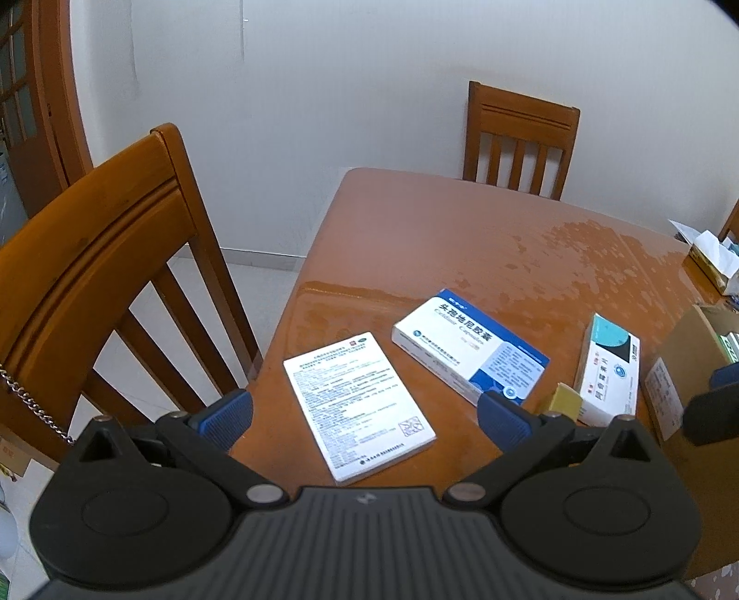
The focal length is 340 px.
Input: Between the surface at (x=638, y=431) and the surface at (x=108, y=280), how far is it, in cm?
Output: 41.5 centimeters
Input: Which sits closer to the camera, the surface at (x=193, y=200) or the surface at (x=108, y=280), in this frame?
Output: the surface at (x=108, y=280)
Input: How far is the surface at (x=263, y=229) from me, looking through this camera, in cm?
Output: 137.7 centimeters
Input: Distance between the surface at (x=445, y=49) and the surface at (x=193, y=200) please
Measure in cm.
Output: 87.8 centimeters
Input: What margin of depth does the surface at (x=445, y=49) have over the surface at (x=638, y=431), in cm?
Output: 71.7 centimeters
